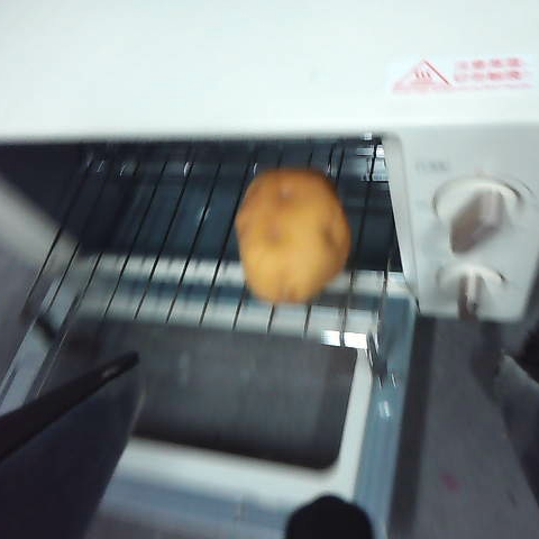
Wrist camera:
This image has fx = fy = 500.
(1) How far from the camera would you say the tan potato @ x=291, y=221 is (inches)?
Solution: Somewhere near 10.4 in.
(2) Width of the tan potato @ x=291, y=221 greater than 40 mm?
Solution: Yes
